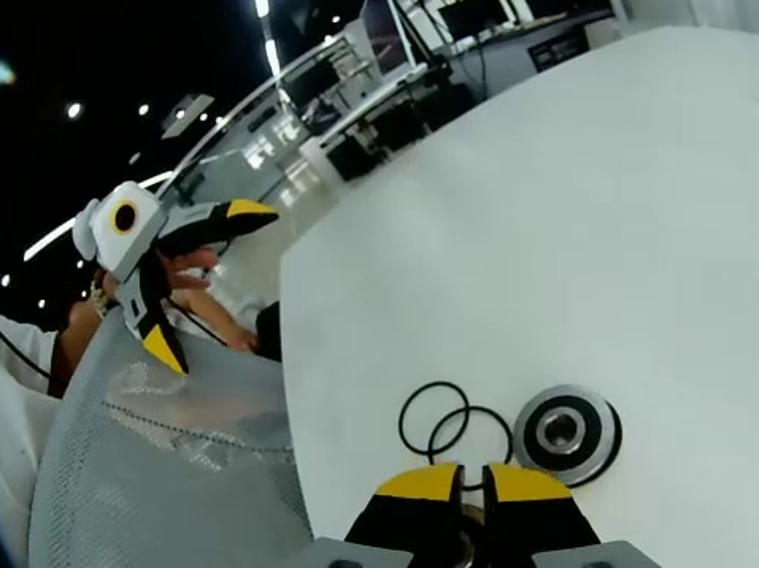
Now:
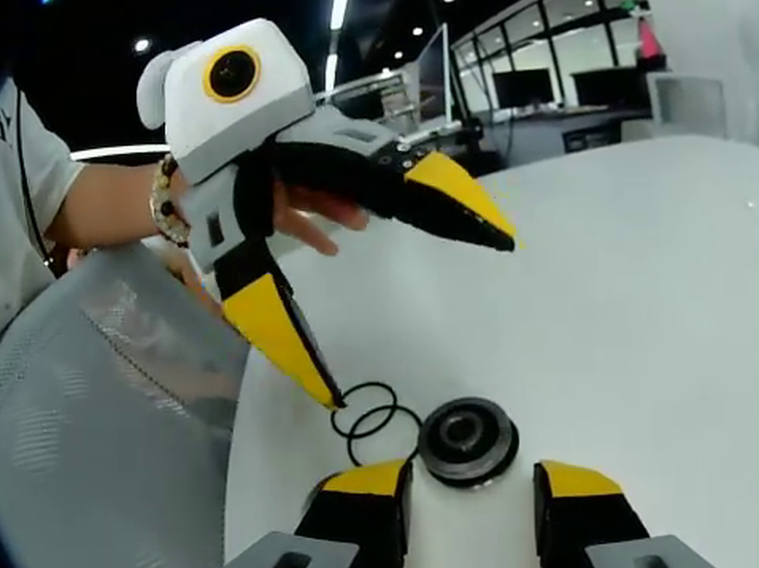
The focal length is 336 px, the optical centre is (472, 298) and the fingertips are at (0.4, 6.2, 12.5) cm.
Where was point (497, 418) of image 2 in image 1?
[595, 406]
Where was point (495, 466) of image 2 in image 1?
[602, 463]
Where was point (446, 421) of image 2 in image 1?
[541, 422]
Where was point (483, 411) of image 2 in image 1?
[578, 403]
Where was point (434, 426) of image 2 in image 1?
[528, 430]
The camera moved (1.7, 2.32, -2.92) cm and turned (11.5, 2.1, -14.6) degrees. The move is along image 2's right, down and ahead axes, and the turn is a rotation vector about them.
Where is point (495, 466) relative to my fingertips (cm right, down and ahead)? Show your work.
Match in image 1: (602, 463)
Lens distortion: too large to triangulate
Depth ≈ 12.1 cm
Right of the camera ≈ 0.9 cm
Down from the camera ≈ 6.6 cm
From the fingertips = (right, down, depth) − fingertips = (0.9, 6.6, 12.1) − (0.4, 6.2, 12.5) = (0.5, 0.4, -0.4) cm
Would the fingertips close on that exact spot? yes
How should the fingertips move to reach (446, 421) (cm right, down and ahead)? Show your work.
Match in image 1: (541, 422)
Lens distortion: small
Corrected for the turn = (541, 422) rotated by (-11.5, -2.1, 14.6) degrees = (489, 518)
Shift in y = 518 − 421 = 97 px
Pixels from centre = 518 − 298 = 220 px
Depth = (focal length × move down − pixels from centre × move ahead) ÷ shift = (336 × 2.32 − 220 × (-2.92)) ÷ 97 = (779.52 − (-642.4)) ÷ 97 = 1421.92 ÷ 97 = 14.7 cm
Right of the camera ≈ -1.2 cm
Down from the camera ≈ 5.6 cm
From the fingertips = (right, down, depth) − fingertips = (-1.2, 5.6, 14.7) − (0.4, 6.2, 12.5) = (-1.6, -0.6, 2.2) cm
Would the fingertips close on that exact spot? no
